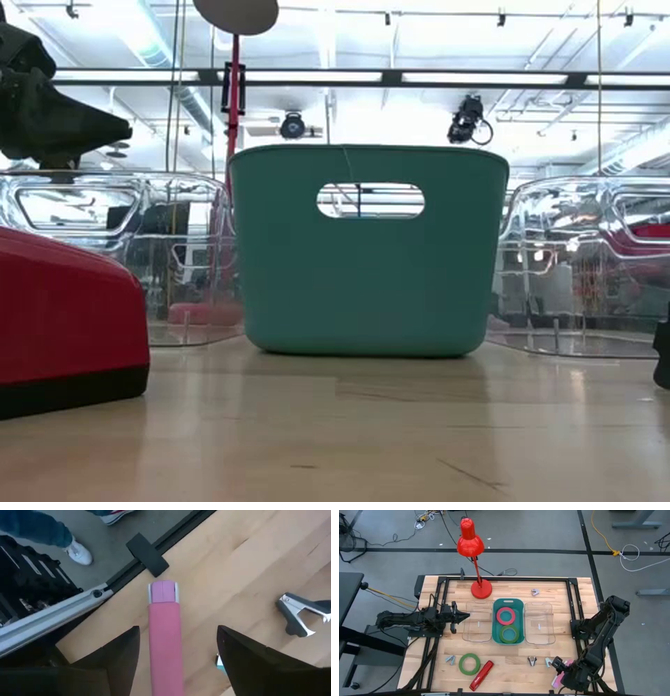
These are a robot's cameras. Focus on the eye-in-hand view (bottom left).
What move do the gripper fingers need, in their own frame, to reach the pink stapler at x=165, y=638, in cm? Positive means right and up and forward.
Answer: (-0.9, -4.2, 5.8)
